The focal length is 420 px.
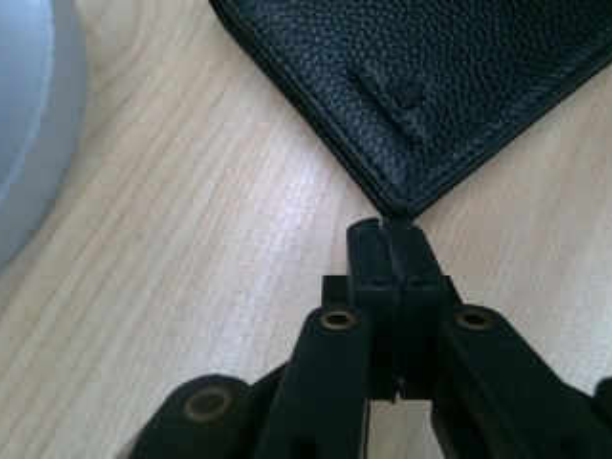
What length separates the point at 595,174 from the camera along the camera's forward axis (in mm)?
119

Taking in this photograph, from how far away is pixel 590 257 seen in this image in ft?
0.374

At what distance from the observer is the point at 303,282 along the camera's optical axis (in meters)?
0.119

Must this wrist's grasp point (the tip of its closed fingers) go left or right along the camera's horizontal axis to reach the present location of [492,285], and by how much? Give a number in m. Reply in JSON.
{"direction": "right", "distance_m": 0.034}

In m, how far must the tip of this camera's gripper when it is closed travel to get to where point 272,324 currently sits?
0.034

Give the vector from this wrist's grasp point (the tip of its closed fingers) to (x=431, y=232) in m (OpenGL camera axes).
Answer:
(0.018, 0.007, -0.006)

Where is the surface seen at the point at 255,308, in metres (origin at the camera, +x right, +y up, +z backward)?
(-0.014, -0.022, -0.118)

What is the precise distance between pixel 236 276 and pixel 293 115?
0.052 meters

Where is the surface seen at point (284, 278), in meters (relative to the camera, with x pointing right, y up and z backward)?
(-0.006, -0.014, -0.119)

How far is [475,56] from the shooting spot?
116 mm

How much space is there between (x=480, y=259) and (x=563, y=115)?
0.178 feet

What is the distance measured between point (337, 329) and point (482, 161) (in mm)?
72

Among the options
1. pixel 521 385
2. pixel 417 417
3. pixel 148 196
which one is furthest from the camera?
pixel 148 196

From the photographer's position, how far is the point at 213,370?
115 millimetres

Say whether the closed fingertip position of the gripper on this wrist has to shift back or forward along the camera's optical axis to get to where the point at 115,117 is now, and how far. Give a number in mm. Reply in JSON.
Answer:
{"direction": "forward", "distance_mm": 20}

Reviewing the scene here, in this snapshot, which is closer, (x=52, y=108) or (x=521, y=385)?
(x=521, y=385)

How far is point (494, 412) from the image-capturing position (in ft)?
0.170

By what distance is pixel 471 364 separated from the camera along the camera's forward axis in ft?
0.197

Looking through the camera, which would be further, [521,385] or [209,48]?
[209,48]

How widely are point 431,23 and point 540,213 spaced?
64 mm

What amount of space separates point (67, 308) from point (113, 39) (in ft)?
0.281

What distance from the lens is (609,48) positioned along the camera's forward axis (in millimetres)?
116

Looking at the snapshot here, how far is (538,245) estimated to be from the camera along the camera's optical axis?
116mm

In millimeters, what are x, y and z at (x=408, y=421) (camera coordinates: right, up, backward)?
(27, -51, -107)

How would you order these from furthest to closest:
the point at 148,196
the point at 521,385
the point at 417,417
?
the point at 148,196, the point at 417,417, the point at 521,385

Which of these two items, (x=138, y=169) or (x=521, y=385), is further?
(x=138, y=169)
